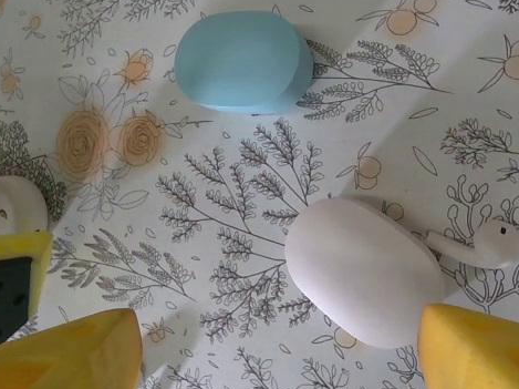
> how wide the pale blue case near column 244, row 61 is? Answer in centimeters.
My estimate is 4 cm.
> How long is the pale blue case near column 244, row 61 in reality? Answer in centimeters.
Estimated 6 cm.
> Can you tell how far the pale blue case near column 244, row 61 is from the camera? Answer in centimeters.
17 cm.
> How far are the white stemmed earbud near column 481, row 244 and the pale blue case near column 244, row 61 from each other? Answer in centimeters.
11 cm or so.
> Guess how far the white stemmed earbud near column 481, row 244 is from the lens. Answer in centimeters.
It's 15 cm away.
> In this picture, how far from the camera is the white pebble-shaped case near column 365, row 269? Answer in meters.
The camera is 0.15 m from the white pebble-shaped case near column 365, row 269.
